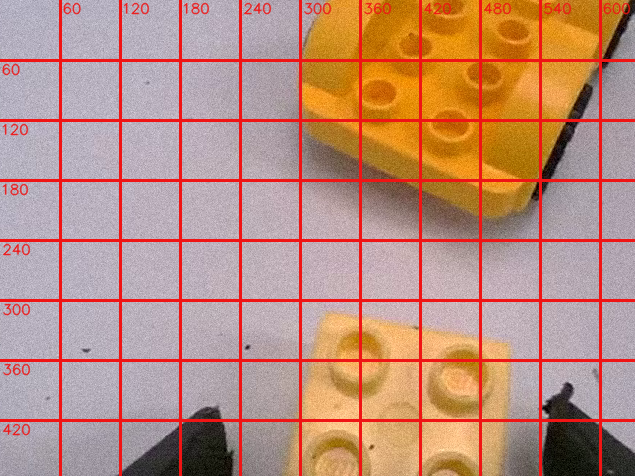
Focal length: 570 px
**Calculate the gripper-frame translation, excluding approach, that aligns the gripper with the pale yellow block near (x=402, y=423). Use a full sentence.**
For the TCP to aim directly at the pale yellow block near (x=402, y=423), the required in-plane correction is 0.2 cm right and 0.9 cm up.

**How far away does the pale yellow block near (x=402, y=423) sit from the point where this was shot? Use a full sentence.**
In this image, the depth of the pale yellow block near (x=402, y=423) is roughly 8.5 cm.

